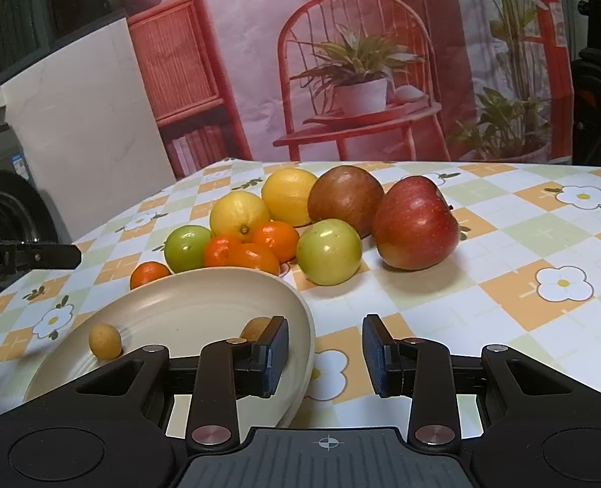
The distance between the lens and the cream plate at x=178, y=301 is 281 mm.
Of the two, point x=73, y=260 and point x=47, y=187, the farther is point x=47, y=187.
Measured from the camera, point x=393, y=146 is 983 mm away.
